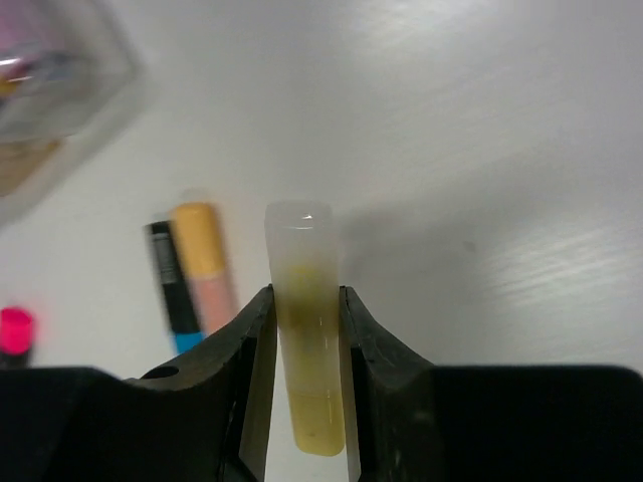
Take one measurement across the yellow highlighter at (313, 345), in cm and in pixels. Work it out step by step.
Actual size ≈ 12.5 cm
Endpoints: (295, 201), (327, 454)
Size in pixels = sqrt((327 - 295)^2 + (454 - 201)^2) = 255 px
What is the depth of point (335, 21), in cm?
18.4
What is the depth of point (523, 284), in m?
0.195
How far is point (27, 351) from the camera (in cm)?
33.9
